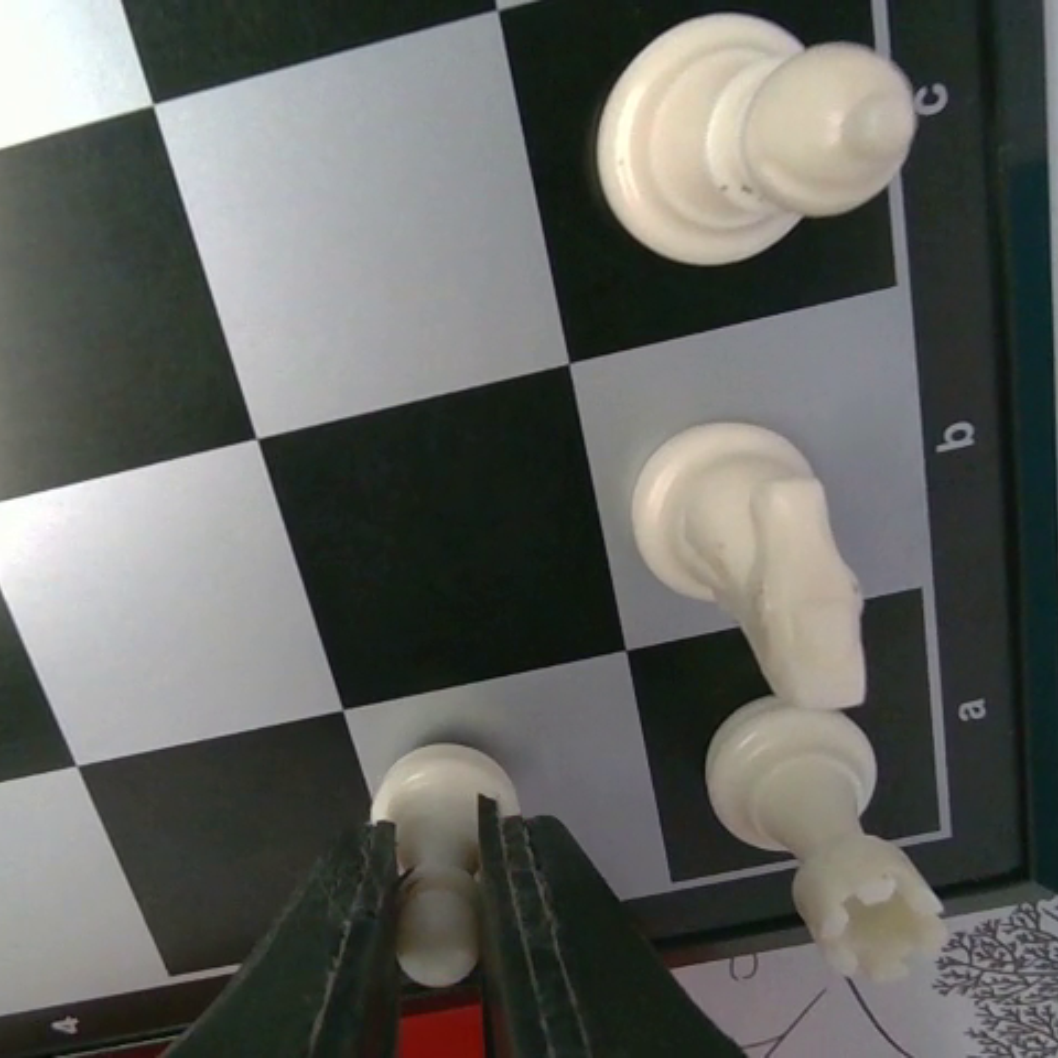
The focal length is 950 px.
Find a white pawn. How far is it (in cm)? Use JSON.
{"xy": [430, 792], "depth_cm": 10.3}
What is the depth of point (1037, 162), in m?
0.086
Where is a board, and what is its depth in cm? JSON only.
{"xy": [113, 362], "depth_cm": 9.2}
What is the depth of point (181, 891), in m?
0.113
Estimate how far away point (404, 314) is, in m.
0.090
